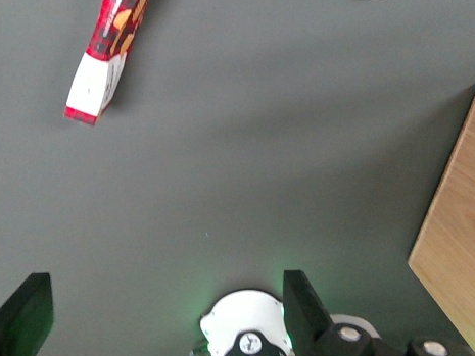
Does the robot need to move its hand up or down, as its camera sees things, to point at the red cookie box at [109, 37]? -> up
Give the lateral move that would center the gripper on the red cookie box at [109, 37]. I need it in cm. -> 9.3 cm left
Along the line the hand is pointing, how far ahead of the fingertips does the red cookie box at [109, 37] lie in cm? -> 37.1 cm
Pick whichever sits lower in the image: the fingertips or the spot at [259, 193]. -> the fingertips
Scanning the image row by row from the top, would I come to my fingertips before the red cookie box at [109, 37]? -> no
